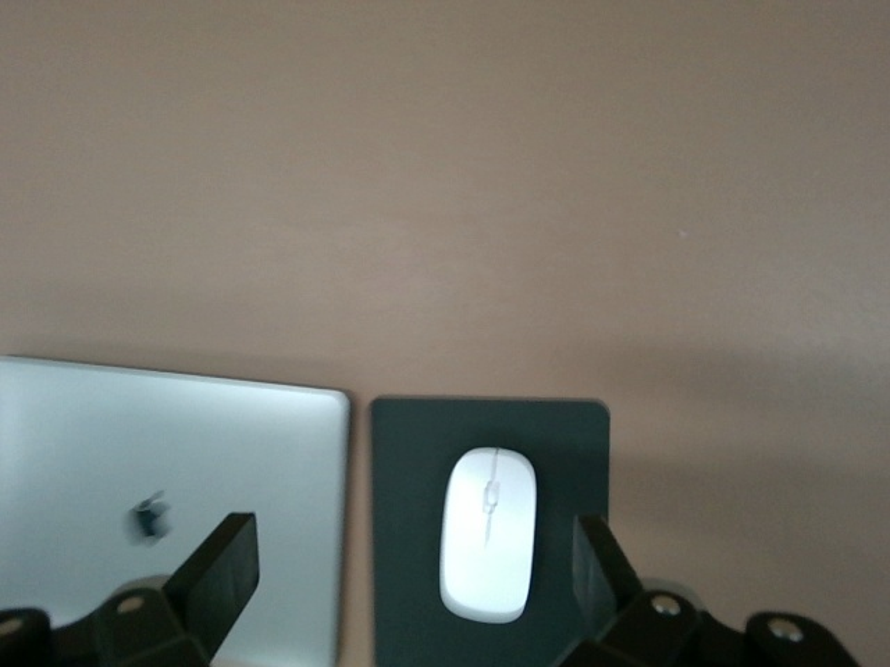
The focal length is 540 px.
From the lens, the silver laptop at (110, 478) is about 407 mm away.
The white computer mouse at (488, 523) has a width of 58 mm.
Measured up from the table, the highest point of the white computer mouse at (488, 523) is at 20 mm.
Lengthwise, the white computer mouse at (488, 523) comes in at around 116 mm.
